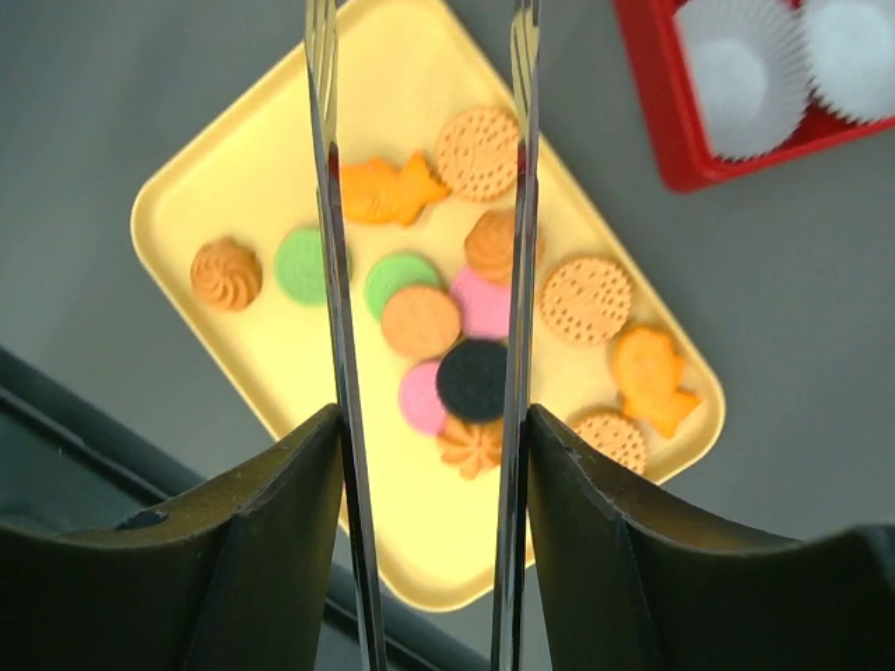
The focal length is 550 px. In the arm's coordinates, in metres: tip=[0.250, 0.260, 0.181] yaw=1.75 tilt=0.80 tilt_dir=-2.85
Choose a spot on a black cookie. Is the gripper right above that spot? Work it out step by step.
Black cookie: at (470, 378)
Spot straight below the gripper: (468, 357)
Gap right in the picture: about 0.001 m
Gap up in the picture: about -0.010 m
Picture right, in the arm's axes = (cos(yaw), sin(yaw)) = (cos(1.75), sin(1.75)) = (-0.178, 0.984)
Picture up, in the arm's axes = (-sin(yaw), cos(yaw)) = (-0.984, -0.178)
Move = gap right * picture right + gap up * picture up = 0.001 * (-0.178, 0.984) + (-0.010) * (-0.984, -0.178) = (0.010, 0.003) m
Target = tip + move = (0.250, 0.260) + (0.010, 0.003) = (0.260, 0.263) m
Length of the move = sqrt(0.010^2 + 0.003^2) = 0.010 m
Lined up (within 0.02 m)? 0.010 < 0.02, so yes
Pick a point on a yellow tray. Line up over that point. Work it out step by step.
Yellow tray: at (411, 69)
Spot straight below the gripper: (468, 357)
Gap right in the picture: about -0.033 m
Gap up in the picture: about 0.155 m
Picture right, in the arm's axes = (cos(yaw), sin(yaw)) = (cos(1.75), sin(1.75)) = (-0.178, 0.984)
Picture up, in the arm's axes = (-sin(yaw), cos(yaw)) = (-0.984, -0.178)
Move = gap right * picture right + gap up * picture up = -0.033 * (-0.178, 0.984) + 0.155 * (-0.984, -0.178) = (-0.147, -0.060) m
Target = tip + move = (0.250, 0.260) + (-0.147, -0.060) = (0.103, 0.200) m
Length of the move = sqrt((-0.147)^2 + (-0.060)^2) = 0.159 m
Lined up before the move (within 0.02 m)? 0.159 >= 0.02, so no
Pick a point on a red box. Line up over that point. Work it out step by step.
Red box: at (688, 167)
Spot straight below the gripper: (468, 357)
Gap right in the picture: about 0.100 m
Gap up in the picture: about 0.092 m
Picture right, in the arm's axes = (cos(yaw), sin(yaw)) = (cos(1.75), sin(1.75)) = (-0.178, 0.984)
Picture up, in the arm's axes = (-sin(yaw), cos(yaw)) = (-0.984, -0.178)
Move = gap right * picture right + gap up * picture up = 0.100 * (-0.178, 0.984) + 0.092 * (-0.984, -0.178) = (-0.108, 0.082) m
Target = tip + move = (0.250, 0.260) + (-0.108, 0.082) = (0.142, 0.342) m
Length of the move = sqrt((-0.108)^2 + 0.082^2) = 0.136 m
Lined up before the move (within 0.02 m)? 0.136 >= 0.02, so no
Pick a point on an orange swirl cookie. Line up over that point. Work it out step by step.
Orange swirl cookie: at (225, 273)
Spot straight below the gripper: (468, 357)
Gap right in the picture: about -0.138 m
Gap up in the picture: about 0.045 m
Picture right, in the arm's axes = (cos(yaw), sin(yaw)) = (cos(1.75), sin(1.75)) = (-0.178, 0.984)
Picture up, in the arm's axes = (-sin(yaw), cos(yaw)) = (-0.984, -0.178)
Move = gap right * picture right + gap up * picture up = -0.138 * (-0.178, 0.984) + 0.045 * (-0.984, -0.178) = (-0.020, -0.144) m
Target = tip + move = (0.250, 0.260) + (-0.020, -0.144) = (0.230, 0.116) m
Length of the move = sqrt((-0.020)^2 + (-0.144)^2) = 0.145 m
Lined up before the move (within 0.02 m)? 0.145 >= 0.02, so no
